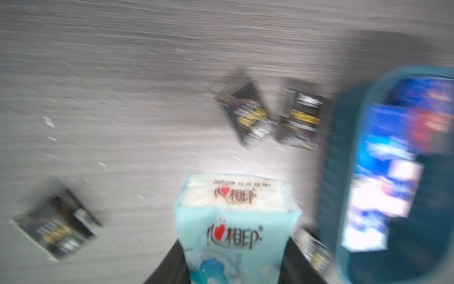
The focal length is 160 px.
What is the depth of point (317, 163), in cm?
22.8
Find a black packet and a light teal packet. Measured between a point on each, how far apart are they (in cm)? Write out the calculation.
Black packet: at (305, 108), depth ≈ 18.7 cm
Light teal packet: at (237, 213), depth ≈ 5.7 cm
Gap across the image ≈ 10.3 cm
Depth gap = 18.7 − 5.7 = 13.0 cm
Total distance = √(gap across the image² + depth gap²) = √(10.3² + 13.0²) = 16.6 cm
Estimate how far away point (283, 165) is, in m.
0.22
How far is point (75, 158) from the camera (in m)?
0.18
